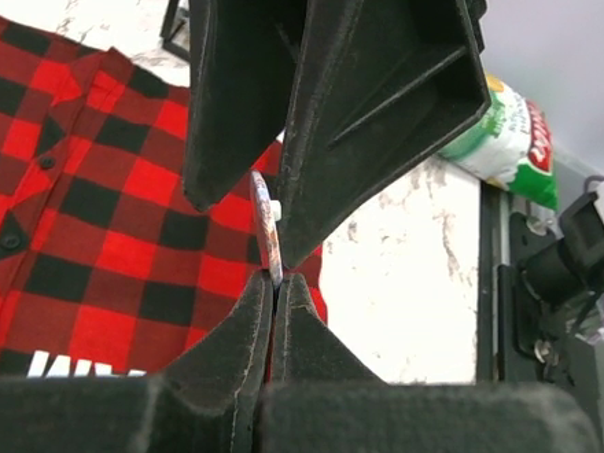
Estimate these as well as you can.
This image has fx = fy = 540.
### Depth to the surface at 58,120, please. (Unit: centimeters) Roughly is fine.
roughly 46 centimeters

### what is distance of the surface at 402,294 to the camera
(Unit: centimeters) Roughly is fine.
roughly 53 centimeters

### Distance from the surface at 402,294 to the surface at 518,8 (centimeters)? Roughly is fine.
roughly 42 centimeters

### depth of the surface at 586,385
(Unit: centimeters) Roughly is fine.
roughly 57 centimeters

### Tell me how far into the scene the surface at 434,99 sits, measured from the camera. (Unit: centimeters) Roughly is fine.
roughly 17 centimeters

